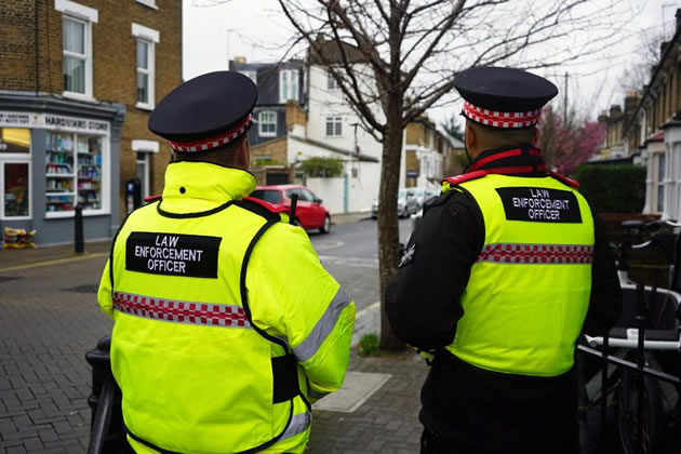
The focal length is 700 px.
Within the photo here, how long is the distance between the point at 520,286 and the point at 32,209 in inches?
689

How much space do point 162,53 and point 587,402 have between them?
19901 mm

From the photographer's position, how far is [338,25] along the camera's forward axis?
654 cm

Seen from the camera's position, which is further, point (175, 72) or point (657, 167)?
point (175, 72)

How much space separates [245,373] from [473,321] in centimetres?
87

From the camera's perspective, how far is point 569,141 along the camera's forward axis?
108 ft

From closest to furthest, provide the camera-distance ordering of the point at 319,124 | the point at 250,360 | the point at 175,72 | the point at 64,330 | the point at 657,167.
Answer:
1. the point at 250,360
2. the point at 64,330
3. the point at 657,167
4. the point at 175,72
5. the point at 319,124

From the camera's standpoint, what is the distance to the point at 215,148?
7.61 feet

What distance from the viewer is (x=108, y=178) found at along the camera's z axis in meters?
20.2

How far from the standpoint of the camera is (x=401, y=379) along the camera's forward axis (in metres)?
6.33

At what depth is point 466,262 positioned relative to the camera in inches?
95.9

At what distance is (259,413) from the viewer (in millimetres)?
2139

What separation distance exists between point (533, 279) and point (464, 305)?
0.27 m

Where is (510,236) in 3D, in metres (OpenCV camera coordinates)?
(0.61, 0.03, 2.51)

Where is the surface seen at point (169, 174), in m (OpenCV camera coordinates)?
(-0.59, -0.18, 2.39)

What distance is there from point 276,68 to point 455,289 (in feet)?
17.2

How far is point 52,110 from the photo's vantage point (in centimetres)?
1783

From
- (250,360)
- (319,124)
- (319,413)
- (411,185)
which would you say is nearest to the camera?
(250,360)

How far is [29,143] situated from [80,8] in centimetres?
398

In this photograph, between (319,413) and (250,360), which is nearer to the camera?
(250,360)

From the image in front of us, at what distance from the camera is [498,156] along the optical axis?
2664 mm

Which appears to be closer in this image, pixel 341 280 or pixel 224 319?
pixel 224 319

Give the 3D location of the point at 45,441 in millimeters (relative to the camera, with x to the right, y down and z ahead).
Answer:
(-2068, 1507, 4898)
